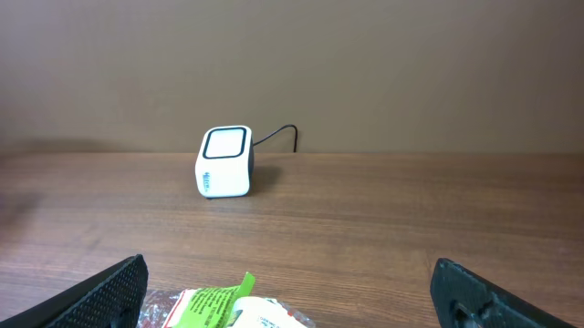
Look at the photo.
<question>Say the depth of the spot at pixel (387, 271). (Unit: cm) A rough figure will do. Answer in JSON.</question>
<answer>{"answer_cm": 33}</answer>
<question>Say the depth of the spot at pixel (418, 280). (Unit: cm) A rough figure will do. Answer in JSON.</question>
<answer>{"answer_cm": 31}</answer>
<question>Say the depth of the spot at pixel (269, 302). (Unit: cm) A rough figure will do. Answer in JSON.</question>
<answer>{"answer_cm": 20}</answer>
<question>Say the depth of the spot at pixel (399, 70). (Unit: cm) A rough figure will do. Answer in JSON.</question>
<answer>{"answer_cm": 53}</answer>
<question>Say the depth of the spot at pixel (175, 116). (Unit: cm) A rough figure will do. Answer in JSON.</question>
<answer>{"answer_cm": 67}</answer>
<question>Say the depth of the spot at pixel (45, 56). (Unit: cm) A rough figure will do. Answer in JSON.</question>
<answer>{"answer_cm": 66}</answer>
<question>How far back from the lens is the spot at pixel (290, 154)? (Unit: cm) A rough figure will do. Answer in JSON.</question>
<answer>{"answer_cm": 64}</answer>
